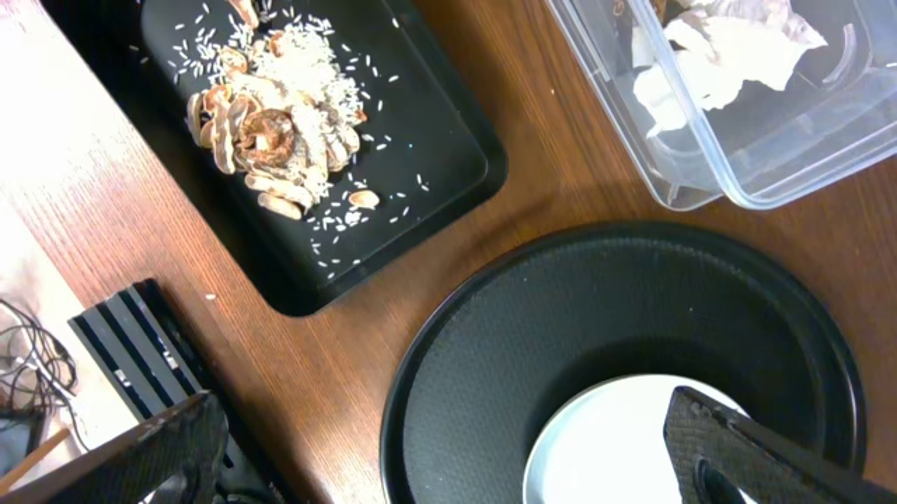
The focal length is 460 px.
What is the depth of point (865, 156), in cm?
22.2
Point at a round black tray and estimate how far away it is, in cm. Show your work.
Location: (618, 300)
Edge pixels: (394, 380), (842, 338)
Size in pixels = √((842 - 394)² + (380 - 338)²) = 450 px
Physical size ≈ 33.3 cm
Distance from the camera = focal length · physical size / size in pixels = 460 · 33.3 / 450 = 34.0 cm
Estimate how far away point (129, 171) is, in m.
0.330
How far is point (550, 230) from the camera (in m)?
0.336
